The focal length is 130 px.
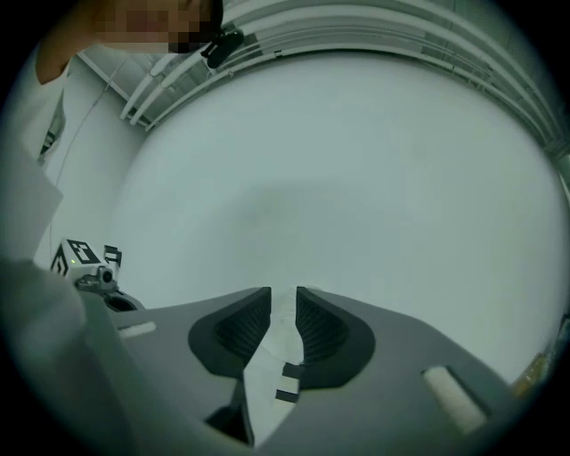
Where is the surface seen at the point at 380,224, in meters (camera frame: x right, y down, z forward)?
(0.185, 0.000, 0.230)

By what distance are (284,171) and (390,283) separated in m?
0.323

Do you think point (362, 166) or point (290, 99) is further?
point (290, 99)

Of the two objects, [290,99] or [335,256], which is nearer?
[335,256]

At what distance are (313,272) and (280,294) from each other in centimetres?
7.4

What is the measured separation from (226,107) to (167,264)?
0.762m

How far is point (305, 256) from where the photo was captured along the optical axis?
252mm

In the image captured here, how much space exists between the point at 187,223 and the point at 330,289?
41.4 centimetres

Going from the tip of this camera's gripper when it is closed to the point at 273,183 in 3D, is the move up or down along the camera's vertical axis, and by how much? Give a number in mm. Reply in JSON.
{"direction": "up", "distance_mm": 149}

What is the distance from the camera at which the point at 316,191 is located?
0.911ft

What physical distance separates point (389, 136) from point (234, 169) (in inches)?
17.43

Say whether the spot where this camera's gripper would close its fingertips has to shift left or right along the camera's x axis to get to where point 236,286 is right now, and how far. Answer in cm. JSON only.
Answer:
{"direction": "left", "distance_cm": 9.7}

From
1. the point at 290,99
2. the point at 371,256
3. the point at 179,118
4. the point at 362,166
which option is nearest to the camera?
the point at 371,256

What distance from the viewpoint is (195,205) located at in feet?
1.185

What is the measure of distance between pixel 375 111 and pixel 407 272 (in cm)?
46.9

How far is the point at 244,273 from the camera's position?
0.267 m

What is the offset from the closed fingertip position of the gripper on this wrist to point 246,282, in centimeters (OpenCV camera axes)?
(-7.5, 6.7, 15.5)

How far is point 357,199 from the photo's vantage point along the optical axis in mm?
253

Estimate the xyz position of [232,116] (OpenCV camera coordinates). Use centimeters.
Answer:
(-23.6, -47.9, 47.4)

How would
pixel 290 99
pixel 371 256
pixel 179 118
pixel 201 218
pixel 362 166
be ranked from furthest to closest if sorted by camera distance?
pixel 179 118 > pixel 290 99 > pixel 201 218 > pixel 362 166 > pixel 371 256

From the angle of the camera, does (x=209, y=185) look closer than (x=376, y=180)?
No

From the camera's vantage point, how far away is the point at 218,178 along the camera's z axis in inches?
14.33

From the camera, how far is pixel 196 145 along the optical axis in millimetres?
480

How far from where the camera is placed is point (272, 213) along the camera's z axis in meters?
0.288

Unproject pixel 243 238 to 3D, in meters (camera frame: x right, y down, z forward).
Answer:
(-0.093, 0.029, 0.289)

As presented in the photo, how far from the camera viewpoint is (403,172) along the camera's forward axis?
24.0 cm

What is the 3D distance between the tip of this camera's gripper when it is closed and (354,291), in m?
0.177
